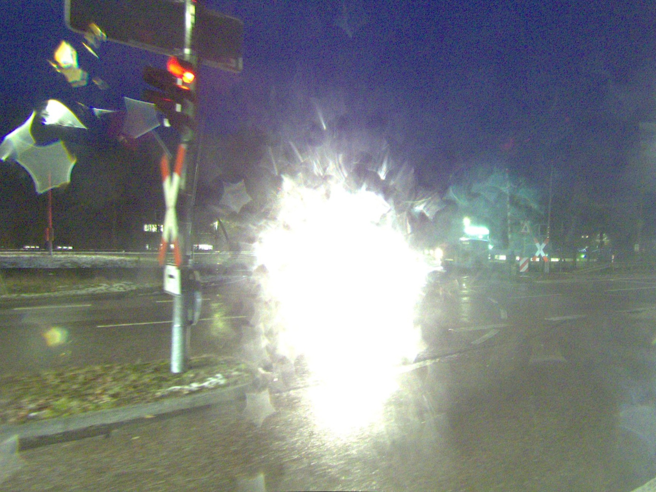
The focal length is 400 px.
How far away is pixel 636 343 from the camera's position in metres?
6.66

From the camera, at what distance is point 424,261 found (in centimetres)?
3602

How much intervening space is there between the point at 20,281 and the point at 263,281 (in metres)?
7.48

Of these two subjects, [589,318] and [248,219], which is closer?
[589,318]

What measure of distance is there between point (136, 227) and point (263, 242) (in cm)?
5369

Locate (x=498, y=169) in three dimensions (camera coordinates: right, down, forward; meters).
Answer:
(9.45, -4.09, 22.37)

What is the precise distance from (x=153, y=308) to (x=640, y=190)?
44.0 m

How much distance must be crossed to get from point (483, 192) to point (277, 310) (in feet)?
55.7

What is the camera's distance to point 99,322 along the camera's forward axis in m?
7.86

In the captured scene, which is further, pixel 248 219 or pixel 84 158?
pixel 248 219

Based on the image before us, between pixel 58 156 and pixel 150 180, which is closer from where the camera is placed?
pixel 150 180

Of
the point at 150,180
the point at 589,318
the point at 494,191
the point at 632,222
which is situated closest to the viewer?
the point at 150,180

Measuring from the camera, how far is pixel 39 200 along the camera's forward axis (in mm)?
46091

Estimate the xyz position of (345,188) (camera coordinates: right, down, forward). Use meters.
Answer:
(2.45, -7.79, 57.50)

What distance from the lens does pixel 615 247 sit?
36.9 meters

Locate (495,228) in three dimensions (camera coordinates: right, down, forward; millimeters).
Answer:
(9453, -942, 22631)

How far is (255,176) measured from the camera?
52.2 meters

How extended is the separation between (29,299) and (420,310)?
32.6 feet

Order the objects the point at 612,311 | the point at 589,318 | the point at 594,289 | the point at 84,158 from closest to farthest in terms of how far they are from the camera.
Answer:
the point at 589,318, the point at 612,311, the point at 594,289, the point at 84,158

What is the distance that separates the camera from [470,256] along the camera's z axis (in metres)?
44.4

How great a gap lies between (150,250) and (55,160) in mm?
52176

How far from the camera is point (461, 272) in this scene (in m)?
44.9

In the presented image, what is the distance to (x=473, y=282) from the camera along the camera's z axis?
1740 cm
